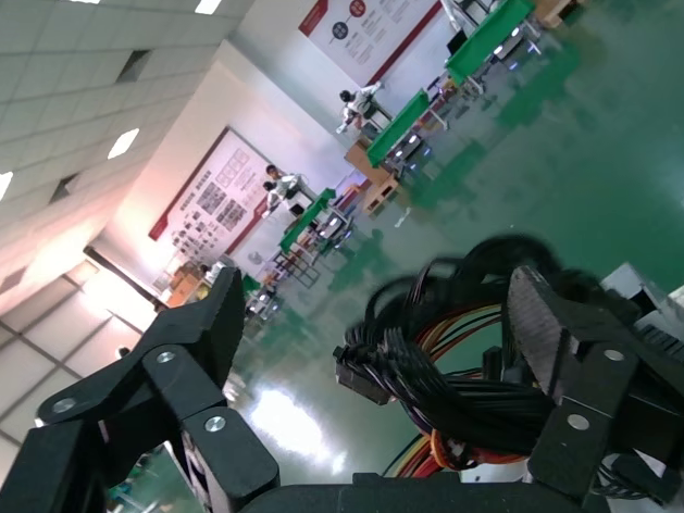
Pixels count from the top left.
Along the camera's viewing axis, the point at (268,28) is 571 cm out.
Of the point at (183,153) and the point at (96,74), the camera is farther from the point at (183,153).
The point at (123,132) has a depth from the camera of 522 cm.
Between the point at (587,422) and the point at (368,163), the one lying at greater depth is the point at (368,163).
